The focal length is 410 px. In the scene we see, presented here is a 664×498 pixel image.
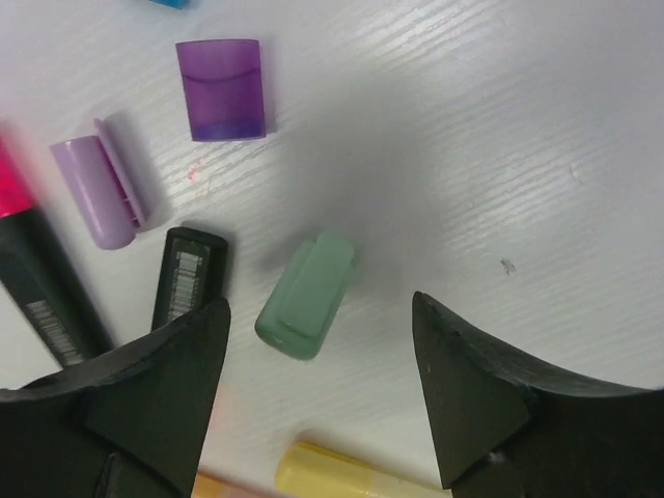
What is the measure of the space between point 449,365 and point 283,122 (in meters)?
0.097

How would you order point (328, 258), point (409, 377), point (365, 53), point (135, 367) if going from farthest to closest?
point (409, 377), point (328, 258), point (365, 53), point (135, 367)

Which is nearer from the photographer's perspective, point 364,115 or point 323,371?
point 364,115

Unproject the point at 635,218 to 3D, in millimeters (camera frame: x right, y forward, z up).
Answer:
(110, 148, 12)

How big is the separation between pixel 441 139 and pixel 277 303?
0.084 m

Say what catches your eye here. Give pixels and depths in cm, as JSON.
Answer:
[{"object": "yellow pen", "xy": [342, 471], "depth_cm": 18.4}, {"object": "lilac cap", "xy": [99, 192], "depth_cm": 14.1}, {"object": "pink-capped pen", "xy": [31, 275], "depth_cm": 15.9}, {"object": "purple cap", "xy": [220, 88], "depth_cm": 12.9}, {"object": "black barrel", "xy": [189, 272], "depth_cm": 15.5}, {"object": "table", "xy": [540, 125], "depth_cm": 13.9}]

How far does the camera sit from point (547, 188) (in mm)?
147

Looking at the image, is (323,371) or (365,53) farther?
(323,371)

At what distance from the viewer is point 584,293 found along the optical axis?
160 mm

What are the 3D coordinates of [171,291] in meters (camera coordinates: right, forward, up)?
(-0.063, 0.158, -0.015)

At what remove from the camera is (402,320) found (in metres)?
0.169

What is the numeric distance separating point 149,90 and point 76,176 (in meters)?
0.039

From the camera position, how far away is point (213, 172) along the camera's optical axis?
0.153 m

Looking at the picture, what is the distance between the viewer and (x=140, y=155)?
5.99 inches

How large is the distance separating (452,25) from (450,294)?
0.096 meters

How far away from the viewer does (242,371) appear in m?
0.184

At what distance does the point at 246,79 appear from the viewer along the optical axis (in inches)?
5.13

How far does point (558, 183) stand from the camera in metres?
0.146
